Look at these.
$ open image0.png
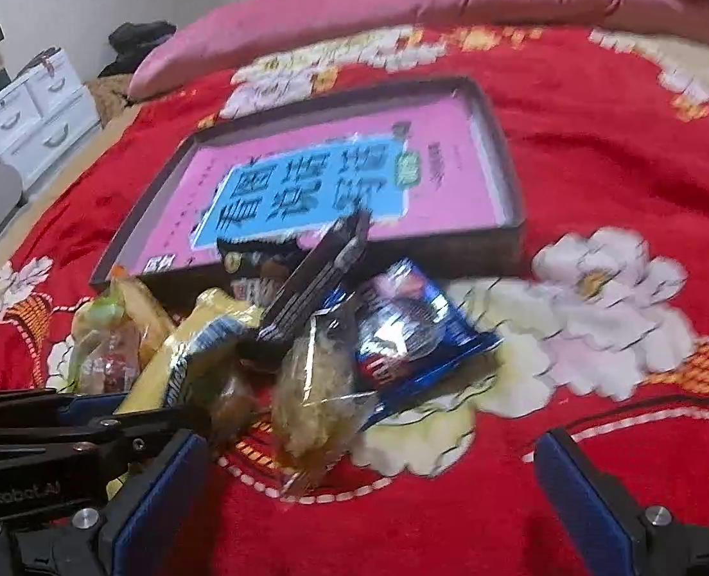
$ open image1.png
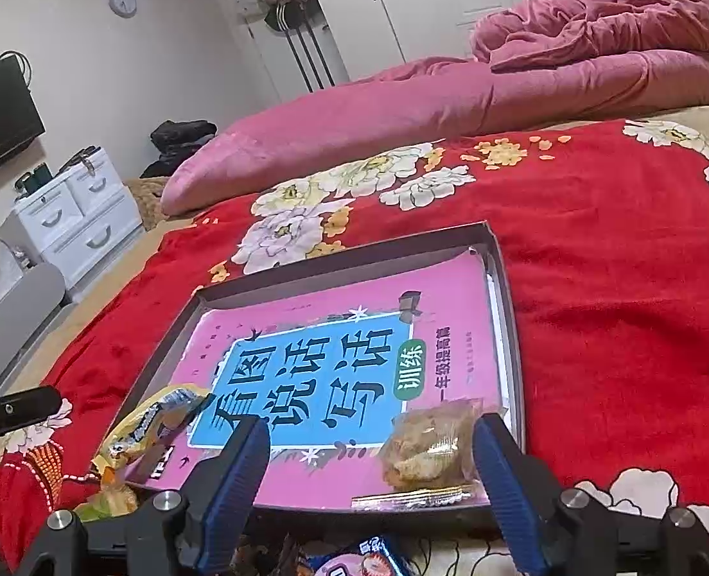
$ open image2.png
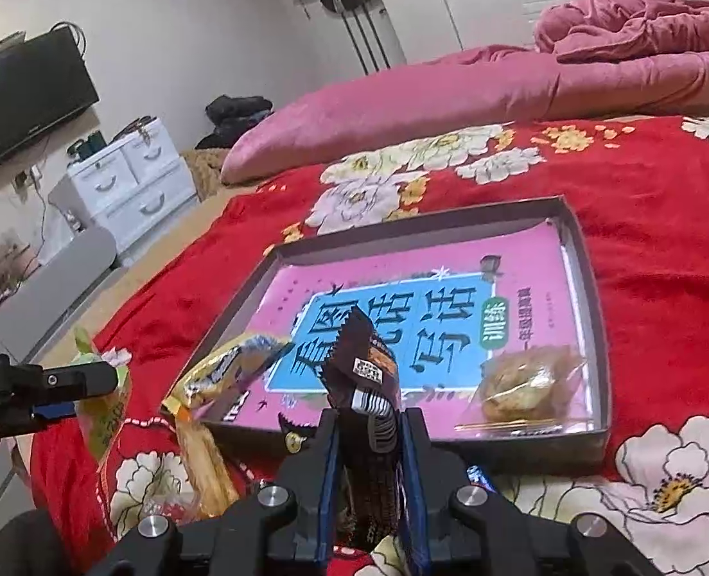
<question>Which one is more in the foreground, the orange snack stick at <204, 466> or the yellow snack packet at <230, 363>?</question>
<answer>The orange snack stick</answer>
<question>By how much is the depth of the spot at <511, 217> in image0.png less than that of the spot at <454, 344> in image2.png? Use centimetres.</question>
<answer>4.6 cm</answer>
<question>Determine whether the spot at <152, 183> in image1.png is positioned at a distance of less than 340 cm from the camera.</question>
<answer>Yep</answer>
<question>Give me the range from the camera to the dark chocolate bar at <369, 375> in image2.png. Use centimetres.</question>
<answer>10.9 cm</answer>
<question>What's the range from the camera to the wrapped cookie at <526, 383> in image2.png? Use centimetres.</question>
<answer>16.7 cm</answer>
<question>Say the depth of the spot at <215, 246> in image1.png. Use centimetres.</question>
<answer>57.2 cm</answer>
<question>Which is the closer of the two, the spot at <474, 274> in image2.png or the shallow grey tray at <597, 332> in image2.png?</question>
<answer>The shallow grey tray at <597, 332> in image2.png</answer>
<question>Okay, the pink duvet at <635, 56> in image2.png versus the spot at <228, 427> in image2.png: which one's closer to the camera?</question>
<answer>The spot at <228, 427> in image2.png</answer>
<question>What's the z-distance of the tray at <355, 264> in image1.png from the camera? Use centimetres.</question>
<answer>35.1 cm</answer>
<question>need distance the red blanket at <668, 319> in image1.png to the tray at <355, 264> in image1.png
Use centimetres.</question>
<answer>25.5 cm</answer>
